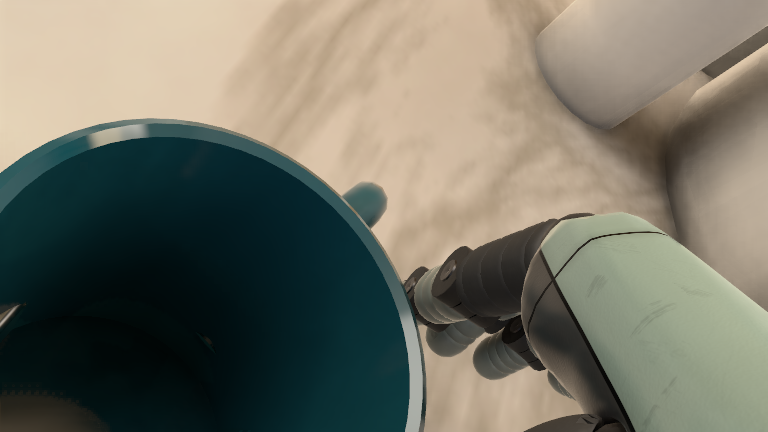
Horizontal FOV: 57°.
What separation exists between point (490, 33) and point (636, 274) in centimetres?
32.2

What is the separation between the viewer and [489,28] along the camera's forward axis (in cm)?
41.3

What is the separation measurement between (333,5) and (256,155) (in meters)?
0.216

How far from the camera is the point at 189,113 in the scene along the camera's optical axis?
25.9cm

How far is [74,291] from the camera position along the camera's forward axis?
7.14 inches

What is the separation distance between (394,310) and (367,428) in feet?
0.080

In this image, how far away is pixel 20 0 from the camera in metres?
0.240

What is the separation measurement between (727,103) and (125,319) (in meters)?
0.372

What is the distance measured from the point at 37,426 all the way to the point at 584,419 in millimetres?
141

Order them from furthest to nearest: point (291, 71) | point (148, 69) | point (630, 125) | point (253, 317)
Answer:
point (630, 125), point (291, 71), point (148, 69), point (253, 317)

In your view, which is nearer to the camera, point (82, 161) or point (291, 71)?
point (82, 161)

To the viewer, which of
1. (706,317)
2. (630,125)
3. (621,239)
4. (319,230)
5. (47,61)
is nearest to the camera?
(706,317)

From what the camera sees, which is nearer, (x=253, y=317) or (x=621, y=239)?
(x=621, y=239)

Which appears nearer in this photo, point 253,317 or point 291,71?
point 253,317

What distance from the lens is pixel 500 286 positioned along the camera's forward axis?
15.8 cm

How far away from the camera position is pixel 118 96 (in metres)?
0.245

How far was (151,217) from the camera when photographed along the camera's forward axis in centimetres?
15.8

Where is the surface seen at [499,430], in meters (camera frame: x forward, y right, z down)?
(0.273, 0.045, 0.083)

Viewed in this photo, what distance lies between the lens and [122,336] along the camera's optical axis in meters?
0.201

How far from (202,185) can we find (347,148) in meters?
0.152

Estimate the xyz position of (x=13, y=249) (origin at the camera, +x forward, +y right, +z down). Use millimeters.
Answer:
(135, -71, 6)

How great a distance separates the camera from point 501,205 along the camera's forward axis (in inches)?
13.41

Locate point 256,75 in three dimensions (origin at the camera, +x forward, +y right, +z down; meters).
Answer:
(0.288, -0.052, -0.057)
